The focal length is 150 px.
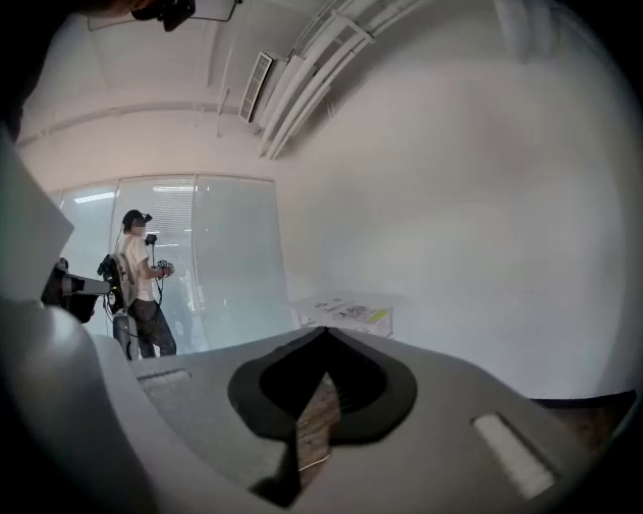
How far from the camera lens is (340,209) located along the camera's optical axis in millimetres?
1273

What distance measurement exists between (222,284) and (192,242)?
0.566m

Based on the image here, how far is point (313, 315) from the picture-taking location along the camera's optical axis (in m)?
0.903

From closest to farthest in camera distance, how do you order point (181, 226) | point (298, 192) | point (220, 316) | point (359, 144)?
point (359, 144)
point (181, 226)
point (220, 316)
point (298, 192)

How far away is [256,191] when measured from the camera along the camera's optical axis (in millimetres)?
1768

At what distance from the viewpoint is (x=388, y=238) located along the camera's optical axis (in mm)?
933

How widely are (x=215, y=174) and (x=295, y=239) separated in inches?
49.75

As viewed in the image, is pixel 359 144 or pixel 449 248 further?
pixel 359 144

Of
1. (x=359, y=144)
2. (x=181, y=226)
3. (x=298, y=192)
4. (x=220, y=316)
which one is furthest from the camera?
(x=298, y=192)

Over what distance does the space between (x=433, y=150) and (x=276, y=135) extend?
1.652m

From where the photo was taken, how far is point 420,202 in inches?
29.03

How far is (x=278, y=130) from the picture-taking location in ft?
4.894

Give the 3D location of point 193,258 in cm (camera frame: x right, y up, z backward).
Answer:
(-136.6, -1.6, -136.6)

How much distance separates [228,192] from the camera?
1569mm

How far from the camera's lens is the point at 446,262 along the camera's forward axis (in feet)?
2.127

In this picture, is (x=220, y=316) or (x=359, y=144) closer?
(x=359, y=144)

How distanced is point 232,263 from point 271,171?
1.293 m

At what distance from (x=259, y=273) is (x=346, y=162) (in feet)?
5.071

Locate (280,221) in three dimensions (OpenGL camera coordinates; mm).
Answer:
(-532, 464, -1939)

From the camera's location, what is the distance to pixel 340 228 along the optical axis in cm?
129.0

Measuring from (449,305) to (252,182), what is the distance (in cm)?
222.7

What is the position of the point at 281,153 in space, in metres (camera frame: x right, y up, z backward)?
(-0.577, 1.497, -1.929)

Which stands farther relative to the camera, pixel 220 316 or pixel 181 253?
pixel 220 316
